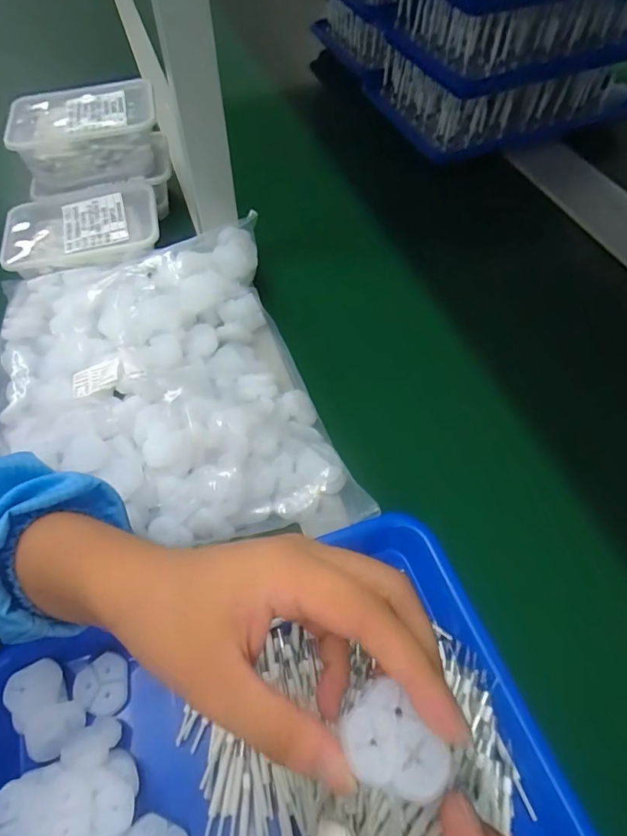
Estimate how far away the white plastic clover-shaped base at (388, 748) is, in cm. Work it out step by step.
Edges: (351, 693), (436, 800)
True size: about 4.9 cm
Apparent size = sqrt((436 - 351)^2 + (800 - 693)^2) = 137 px
Focal length: about 480 px
Distance from the camera = focal length * true size / apparent size = 480 * 4.9 / 137 = 17.2 cm
